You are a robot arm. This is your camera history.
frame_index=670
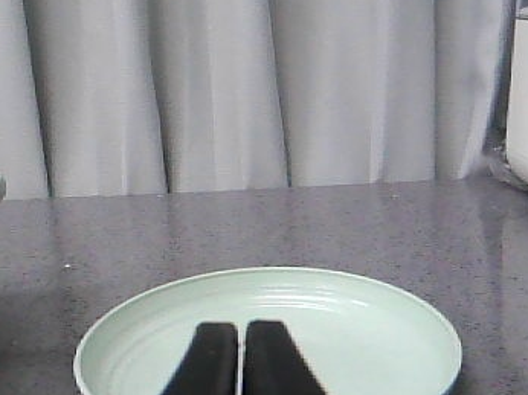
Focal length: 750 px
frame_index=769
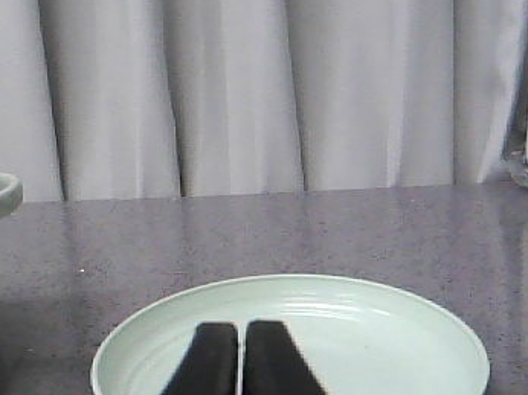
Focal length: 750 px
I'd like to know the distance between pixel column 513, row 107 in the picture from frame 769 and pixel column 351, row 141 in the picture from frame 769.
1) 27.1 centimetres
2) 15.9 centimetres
2
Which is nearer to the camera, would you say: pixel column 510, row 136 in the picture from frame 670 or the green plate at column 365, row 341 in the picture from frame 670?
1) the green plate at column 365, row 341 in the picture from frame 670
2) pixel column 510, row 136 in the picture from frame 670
1
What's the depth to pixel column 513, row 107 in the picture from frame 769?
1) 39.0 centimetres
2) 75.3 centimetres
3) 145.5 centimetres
2
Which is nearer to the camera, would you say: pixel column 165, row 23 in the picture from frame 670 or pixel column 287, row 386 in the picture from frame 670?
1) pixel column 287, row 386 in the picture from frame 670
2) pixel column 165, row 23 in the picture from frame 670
1
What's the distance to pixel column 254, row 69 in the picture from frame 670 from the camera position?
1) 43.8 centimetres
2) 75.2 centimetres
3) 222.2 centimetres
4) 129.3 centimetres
2
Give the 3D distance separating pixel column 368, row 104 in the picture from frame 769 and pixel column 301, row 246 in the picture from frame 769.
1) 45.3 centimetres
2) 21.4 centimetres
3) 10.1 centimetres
2
